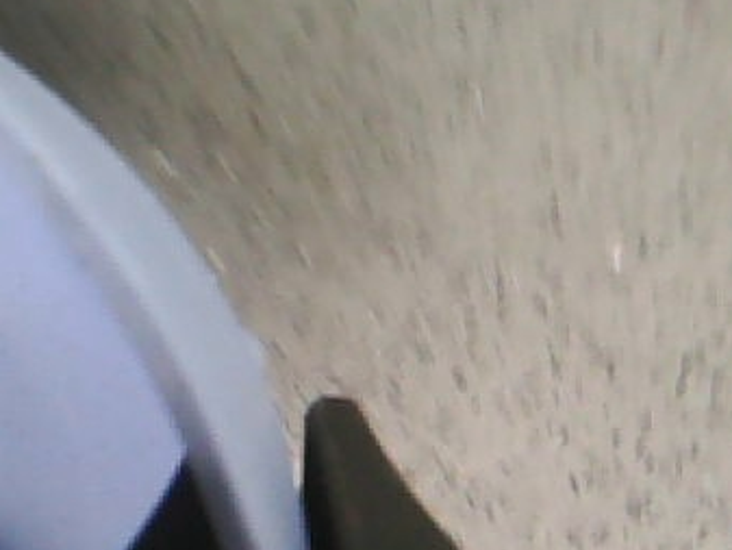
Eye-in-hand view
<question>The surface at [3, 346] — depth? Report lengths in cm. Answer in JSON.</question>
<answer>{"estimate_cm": 15.5}</answer>
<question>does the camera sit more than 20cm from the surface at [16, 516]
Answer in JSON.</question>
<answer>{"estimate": false}</answer>
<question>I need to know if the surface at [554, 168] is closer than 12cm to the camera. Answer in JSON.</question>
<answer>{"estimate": false}</answer>
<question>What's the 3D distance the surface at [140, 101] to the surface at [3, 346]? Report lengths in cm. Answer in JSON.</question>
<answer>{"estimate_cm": 8.0}</answer>
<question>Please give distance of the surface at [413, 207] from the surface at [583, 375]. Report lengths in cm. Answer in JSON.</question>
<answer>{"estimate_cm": 4.8}</answer>
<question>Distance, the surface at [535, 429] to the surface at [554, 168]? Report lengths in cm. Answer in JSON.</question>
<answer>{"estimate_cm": 5.4}</answer>
